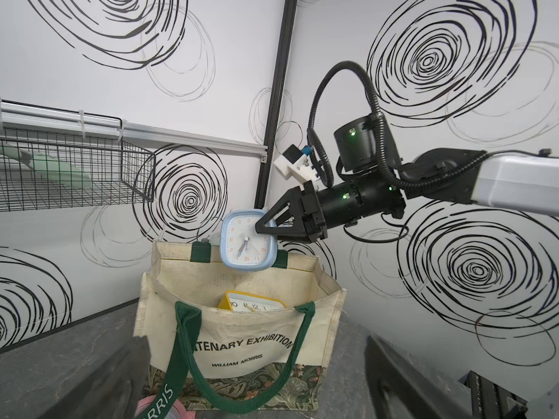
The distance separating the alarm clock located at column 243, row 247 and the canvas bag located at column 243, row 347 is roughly 0.138 m.
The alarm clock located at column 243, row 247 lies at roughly 0.355 m from the camera.
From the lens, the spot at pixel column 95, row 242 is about 0.523 m away.
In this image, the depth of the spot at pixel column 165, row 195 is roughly 0.641 m.
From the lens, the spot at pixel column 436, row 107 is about 0.622 m away.
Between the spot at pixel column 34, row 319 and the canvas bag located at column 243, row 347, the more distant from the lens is the spot at pixel column 34, row 319.
